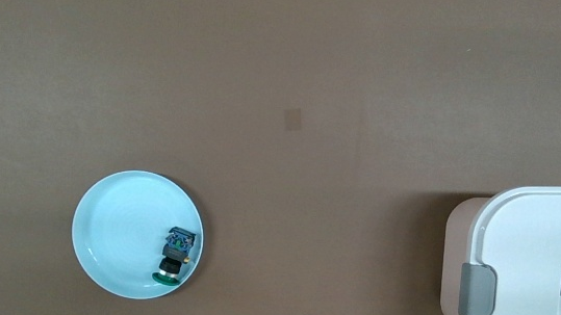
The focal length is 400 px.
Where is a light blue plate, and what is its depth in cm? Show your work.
Location: (124, 217)
Edge pixels: (72, 234), (202, 234)
Size in the image = 202 - 72 = 130 px
Real size ~ 18.1 cm
Distance = focal length * real size / size in the image = 400 * 18.1 / 130 = 55.7 cm
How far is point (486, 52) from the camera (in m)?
0.562
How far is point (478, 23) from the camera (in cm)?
55.7
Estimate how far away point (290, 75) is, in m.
0.562
